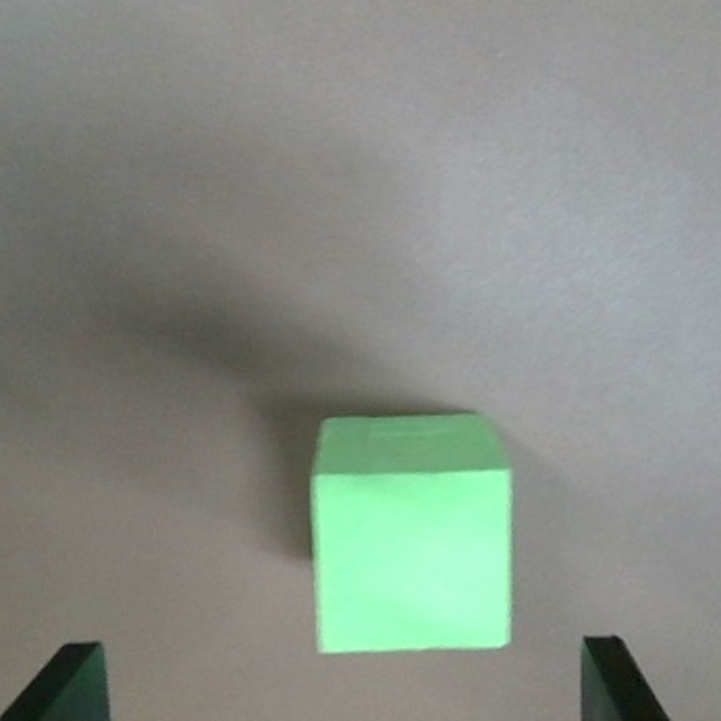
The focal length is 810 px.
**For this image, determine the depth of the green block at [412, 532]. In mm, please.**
Roughly 250 mm.

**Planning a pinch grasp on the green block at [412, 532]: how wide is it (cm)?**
I'd put it at 6.2 cm.

